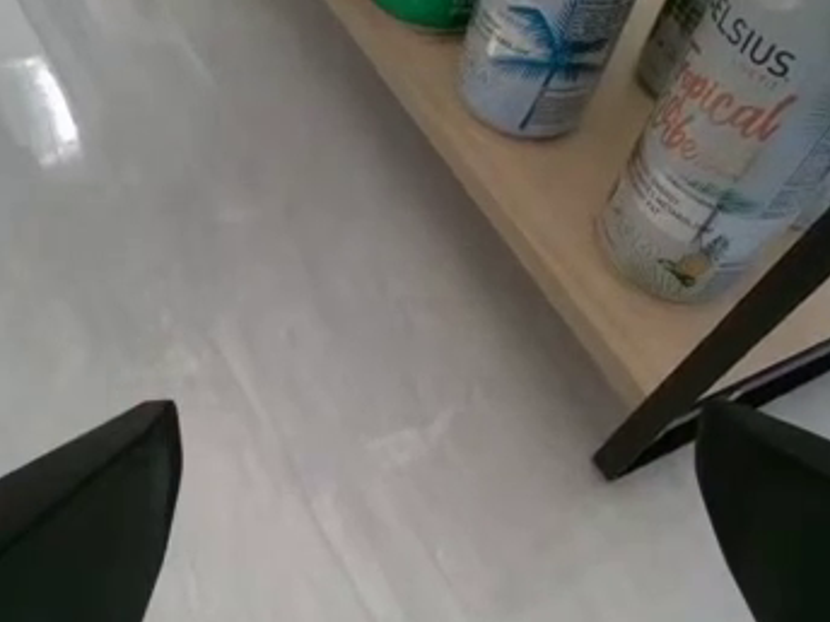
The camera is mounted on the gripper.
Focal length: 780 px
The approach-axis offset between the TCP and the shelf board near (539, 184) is 209 mm.
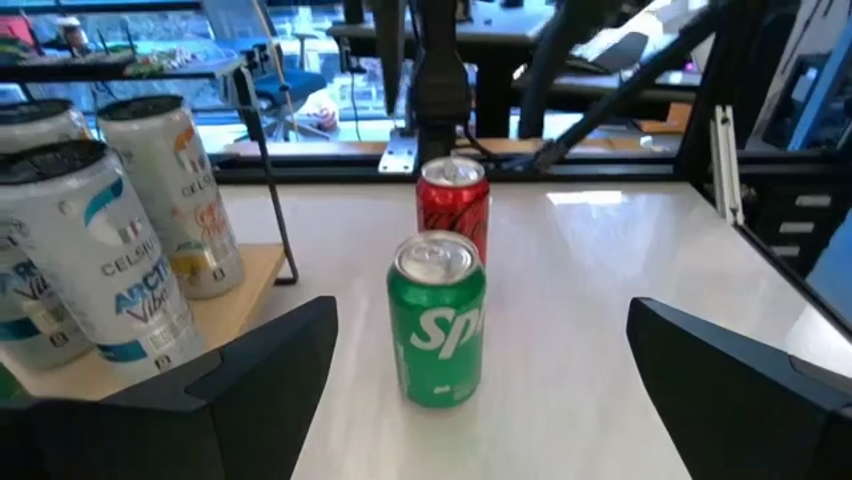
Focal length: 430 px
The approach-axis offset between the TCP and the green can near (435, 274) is 141 mm.
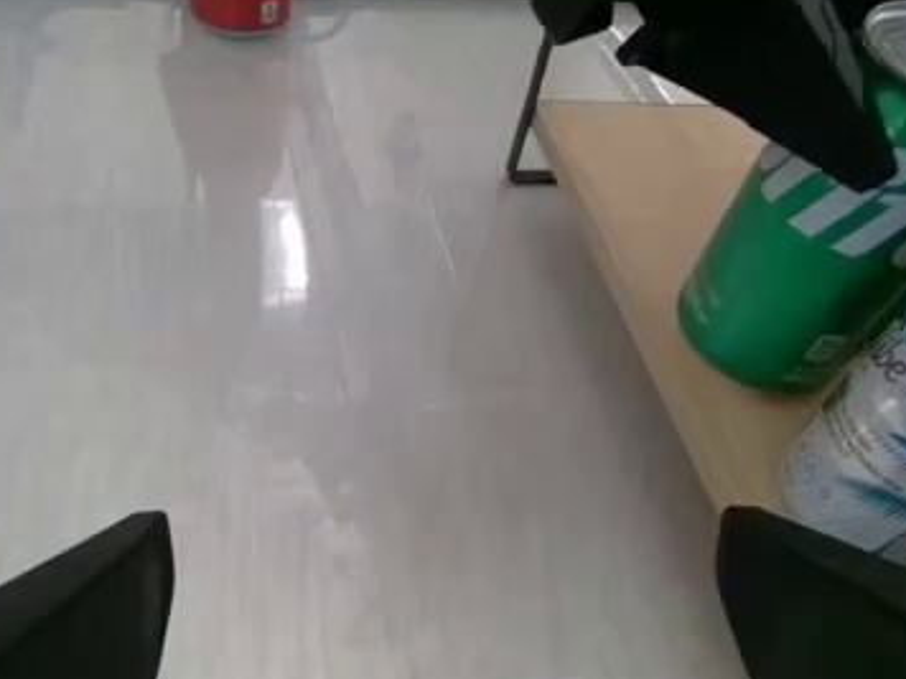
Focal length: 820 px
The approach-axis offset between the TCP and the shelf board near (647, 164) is 325 mm.
